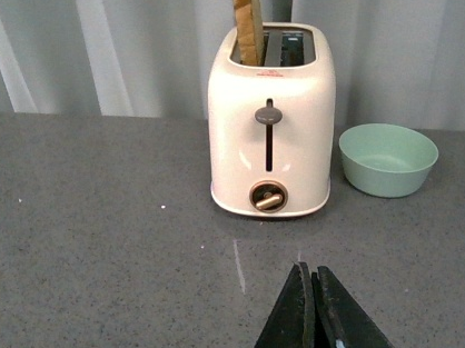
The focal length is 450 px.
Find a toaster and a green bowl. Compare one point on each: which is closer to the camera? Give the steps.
Toaster: at (271, 111), depth ≈ 39.4 cm
Green bowl: at (387, 159), depth ≈ 60.5 cm
Depths: 39.4 < 60.5
Closer: toaster
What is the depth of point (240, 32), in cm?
45.4
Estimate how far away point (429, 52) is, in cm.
62.4
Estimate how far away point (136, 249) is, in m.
0.46
